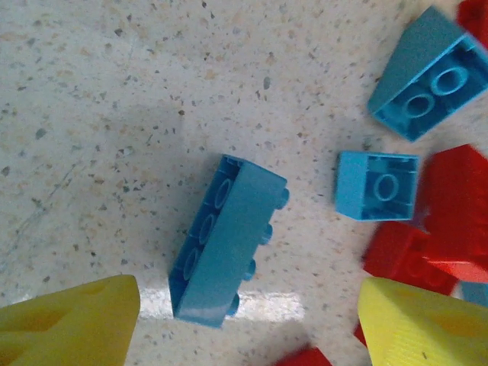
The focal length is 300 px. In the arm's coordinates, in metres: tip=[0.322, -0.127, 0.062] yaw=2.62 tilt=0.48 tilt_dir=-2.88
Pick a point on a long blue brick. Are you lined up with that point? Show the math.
Long blue brick: pixel (225, 240)
Where the gripper would land: (230, 267)
Gap right in the image: about -0.003 m
Gap up in the image: about 0.011 m
Image right, in the arm's axes = (cos(yaw), sin(yaw)) = (cos(2.62), sin(2.62)) = (-0.867, 0.498)
Image up, in the arm's axes = (-sin(yaw), cos(yaw)) = (-0.498, -0.867)
Move = gap right * image right + gap up * image up = -0.003 * (-0.867, 0.498) + 0.011 * (-0.498, -0.867) = (-0.003, -0.011) m
Goal = tip + move = (0.322, -0.127) + (-0.003, -0.011) = (0.319, -0.138) m
Distance to move = sqrt((-0.003)^2 + (-0.011)^2) = 0.011 m
Lined up (within 0.02 m)? 0.011 < 0.02, so yes
